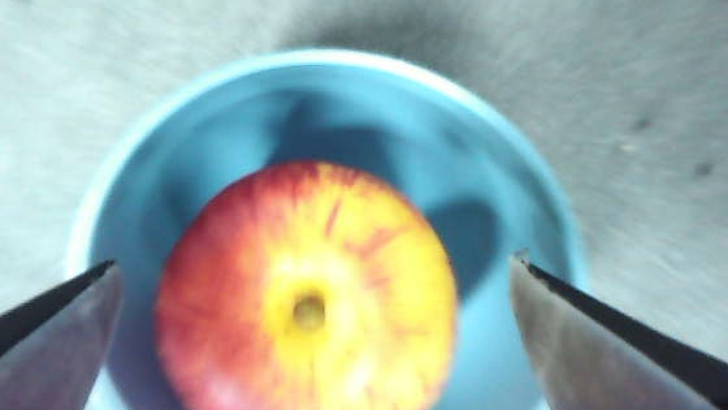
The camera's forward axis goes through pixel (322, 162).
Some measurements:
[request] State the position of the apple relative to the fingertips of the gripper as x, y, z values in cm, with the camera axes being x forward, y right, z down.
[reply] [-0.7, -0.3, 0.5]
